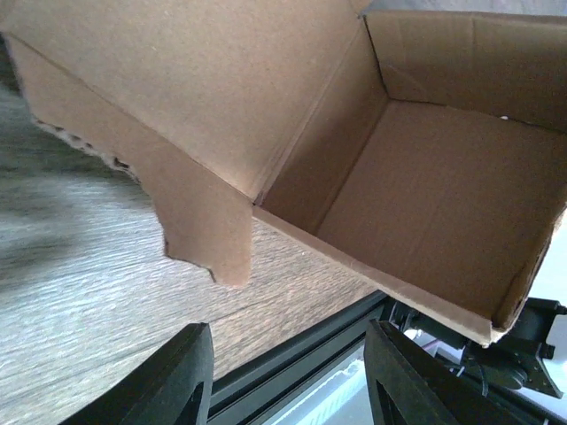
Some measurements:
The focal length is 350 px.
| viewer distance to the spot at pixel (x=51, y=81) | 85 mm |
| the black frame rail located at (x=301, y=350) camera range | 247 mm |
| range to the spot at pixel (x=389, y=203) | 183 mm |
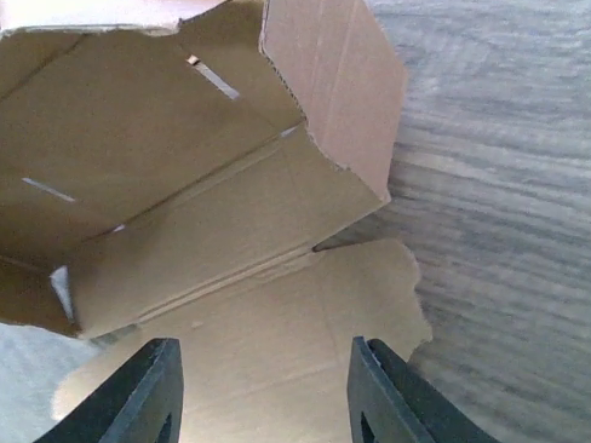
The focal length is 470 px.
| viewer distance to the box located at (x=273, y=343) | 204 mm |
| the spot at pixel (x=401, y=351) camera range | 179 mm |
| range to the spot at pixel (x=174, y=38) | 156 mm |
